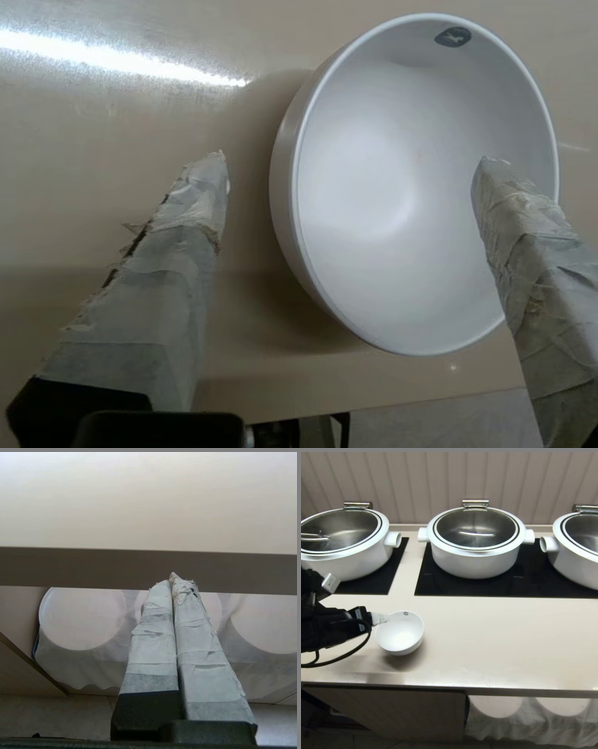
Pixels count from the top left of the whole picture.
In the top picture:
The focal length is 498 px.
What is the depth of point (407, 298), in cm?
19.3
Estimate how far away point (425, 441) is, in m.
1.405
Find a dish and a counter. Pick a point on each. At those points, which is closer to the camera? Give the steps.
Dish: pixel (387, 188), depth: about 21.8 cm
Counter: pixel (12, 149), depth: about 16.2 cm
Comparison: 16.2 < 21.8
Closer: counter
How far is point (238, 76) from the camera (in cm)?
19.8
